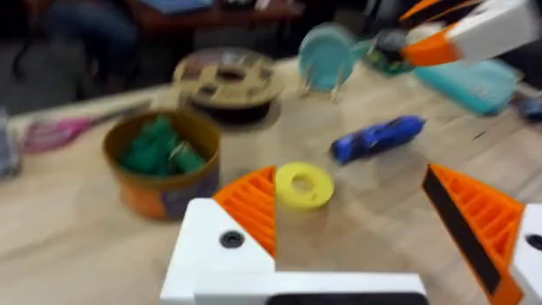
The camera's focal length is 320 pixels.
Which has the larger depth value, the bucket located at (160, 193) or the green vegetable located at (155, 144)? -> It's the green vegetable.
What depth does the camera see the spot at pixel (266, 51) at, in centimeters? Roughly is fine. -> I'd say 250 cm.
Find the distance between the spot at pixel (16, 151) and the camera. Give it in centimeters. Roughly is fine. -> 46 cm or so.
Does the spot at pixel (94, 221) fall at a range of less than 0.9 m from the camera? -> Yep.
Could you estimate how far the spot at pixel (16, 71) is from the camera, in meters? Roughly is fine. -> Somewhere near 2.08 m.
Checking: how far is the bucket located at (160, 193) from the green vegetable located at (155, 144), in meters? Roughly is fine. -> I get 0.08 m.
